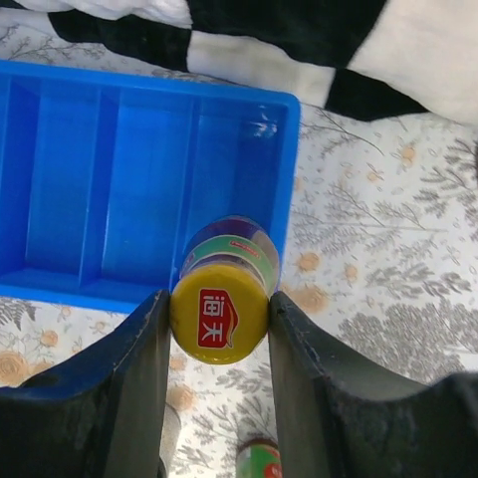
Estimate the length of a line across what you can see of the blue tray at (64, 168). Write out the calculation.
Actual size ≈ 19.4 cm
Opposite edges: (71, 303), (98, 72)
Size in the image = √((98 − 71)² + (303 − 72)²) = 233 px
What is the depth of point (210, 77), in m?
0.433
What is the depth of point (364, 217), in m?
0.435
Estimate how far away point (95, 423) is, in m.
0.060
